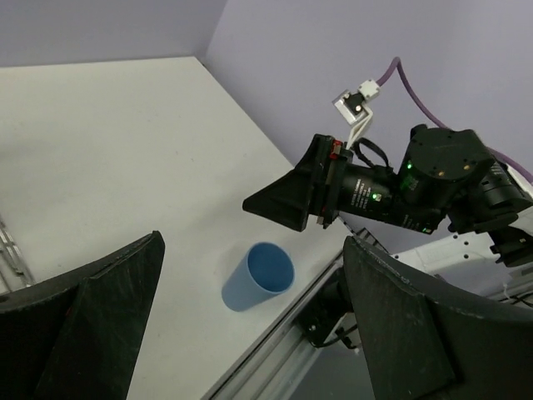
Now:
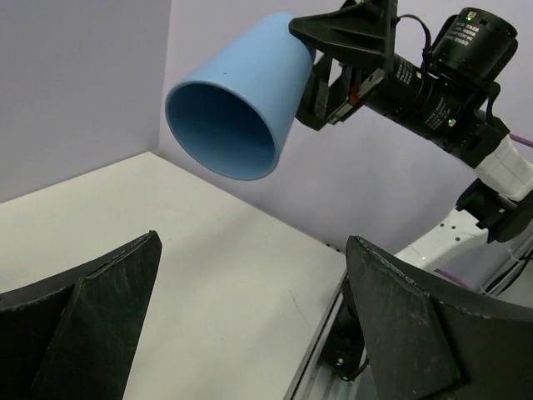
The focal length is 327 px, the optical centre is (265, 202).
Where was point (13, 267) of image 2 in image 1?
[37, 140]
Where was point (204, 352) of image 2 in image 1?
[195, 281]
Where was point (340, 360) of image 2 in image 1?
[313, 326]
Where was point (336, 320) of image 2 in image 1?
[322, 290]
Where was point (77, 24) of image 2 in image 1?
out of view
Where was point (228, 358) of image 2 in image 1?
[215, 293]
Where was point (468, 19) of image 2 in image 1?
moved
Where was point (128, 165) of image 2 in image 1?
[169, 65]
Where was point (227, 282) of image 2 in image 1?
[234, 221]
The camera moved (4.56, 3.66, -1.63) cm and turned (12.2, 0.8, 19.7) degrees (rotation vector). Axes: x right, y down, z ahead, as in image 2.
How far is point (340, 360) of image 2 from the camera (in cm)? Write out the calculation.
In image 1: (313, 326)
Lens distortion: small
Without the rotation = (313, 326) rotated by (-12.2, -0.8, -19.7) degrees = (369, 386)
Shift in x = 369 − 340 = 29 px
Pixels from centre = 369 − 265 = 104 px
Depth = (focal length × move right − pixels from centre × move ahead) / shift = (327 × 4.56 − 104 × (-1.63)) / 29 = (1491.12 − (-169.52)) / 29 = 1660.64 / 29 = 57.3 cm
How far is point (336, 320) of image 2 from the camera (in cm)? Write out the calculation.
In image 1: (322, 290)
Lens distortion: small
Without the rotation = (322, 290) rotated by (-12.2, -0.8, -19.7) degrees = (362, 342)
Shift in x = 362 − 336 = 26 px
Pixels from centre = 362 − 265 = 97 px
Depth = (focal length × move right − pixels from centre × move ahead) / shift = (327 × 4.56 − 97 × (-1.63)) / 26 = (1491.12 − (-158.11)) / 26 = 1649.23 / 26 = 63.4 cm
